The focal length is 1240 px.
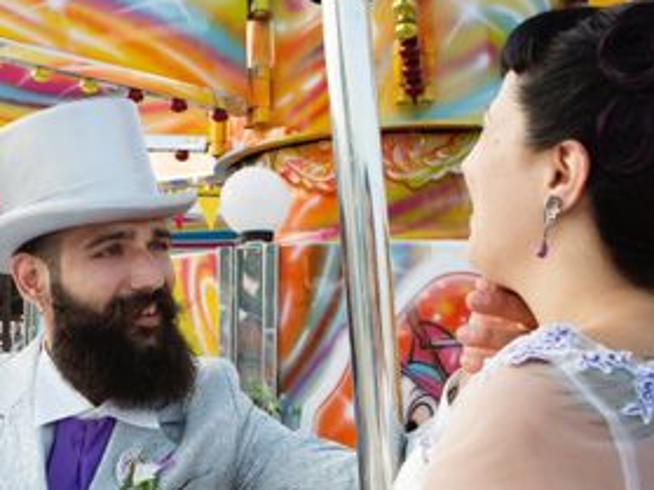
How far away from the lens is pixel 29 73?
7.09 metres

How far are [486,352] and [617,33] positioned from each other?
0.76 metres

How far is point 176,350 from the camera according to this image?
231 centimetres

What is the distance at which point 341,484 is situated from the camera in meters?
2.29

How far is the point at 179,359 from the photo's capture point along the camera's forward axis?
230cm

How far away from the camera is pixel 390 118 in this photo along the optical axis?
5.55m

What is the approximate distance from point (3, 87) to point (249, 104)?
6.76 feet

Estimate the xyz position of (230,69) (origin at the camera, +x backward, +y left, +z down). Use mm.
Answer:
(-5737, 445, -807)

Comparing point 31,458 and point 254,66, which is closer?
point 31,458

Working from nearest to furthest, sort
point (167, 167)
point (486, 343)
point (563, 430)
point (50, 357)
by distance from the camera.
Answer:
point (563, 430), point (486, 343), point (50, 357), point (167, 167)

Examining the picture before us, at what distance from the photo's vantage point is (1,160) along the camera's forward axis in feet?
7.77

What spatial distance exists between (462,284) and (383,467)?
3.77 meters

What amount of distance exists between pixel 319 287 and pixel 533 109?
4216mm

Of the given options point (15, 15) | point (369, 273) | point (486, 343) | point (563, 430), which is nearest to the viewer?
point (563, 430)

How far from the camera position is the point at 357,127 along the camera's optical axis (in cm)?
155

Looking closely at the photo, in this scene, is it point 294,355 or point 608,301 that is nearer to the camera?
point 608,301

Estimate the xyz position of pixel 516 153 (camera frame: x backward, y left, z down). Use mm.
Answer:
(-1257, -185, -89)

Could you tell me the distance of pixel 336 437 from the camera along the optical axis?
5447 millimetres

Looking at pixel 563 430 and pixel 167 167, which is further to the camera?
pixel 167 167

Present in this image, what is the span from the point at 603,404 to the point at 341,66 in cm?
65

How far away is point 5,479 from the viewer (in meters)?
2.13

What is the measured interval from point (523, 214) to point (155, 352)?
1.15 m

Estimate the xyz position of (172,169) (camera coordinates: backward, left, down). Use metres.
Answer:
(-11.07, 1.38, -0.67)
